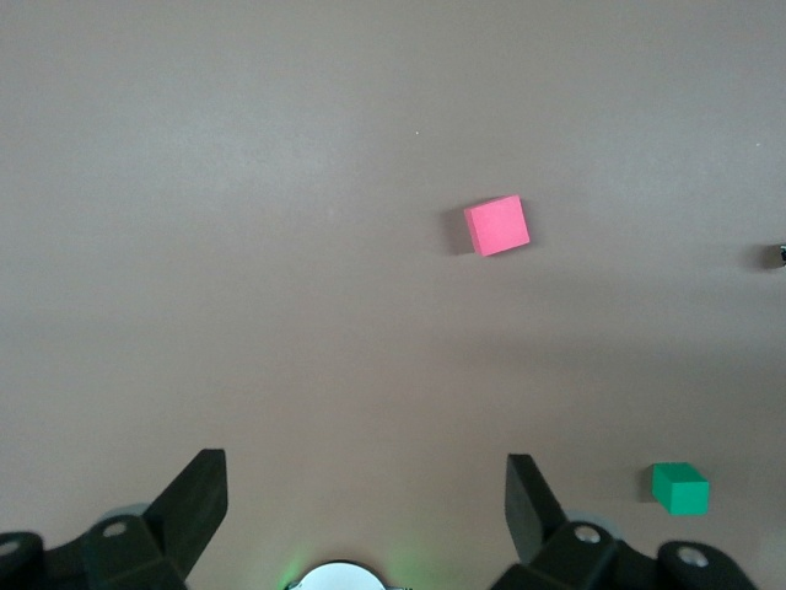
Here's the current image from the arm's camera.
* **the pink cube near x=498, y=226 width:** 64 mm
